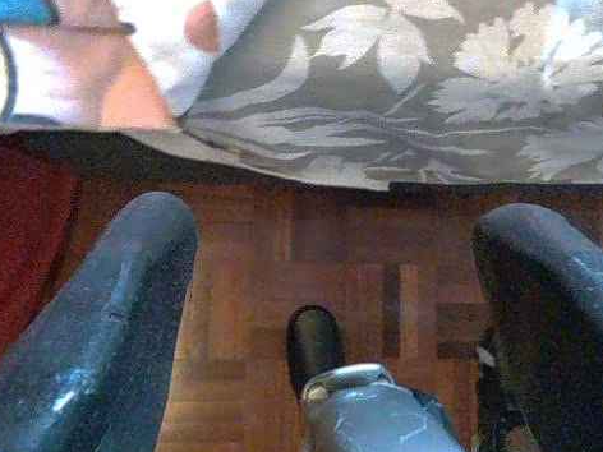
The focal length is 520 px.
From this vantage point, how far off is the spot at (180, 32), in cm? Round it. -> 24 cm
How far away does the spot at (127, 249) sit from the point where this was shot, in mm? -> 74 mm
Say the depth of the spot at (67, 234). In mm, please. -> 657 mm
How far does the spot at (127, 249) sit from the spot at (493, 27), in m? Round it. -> 0.29 m
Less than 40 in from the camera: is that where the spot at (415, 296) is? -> yes
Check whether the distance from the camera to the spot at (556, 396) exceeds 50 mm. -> yes
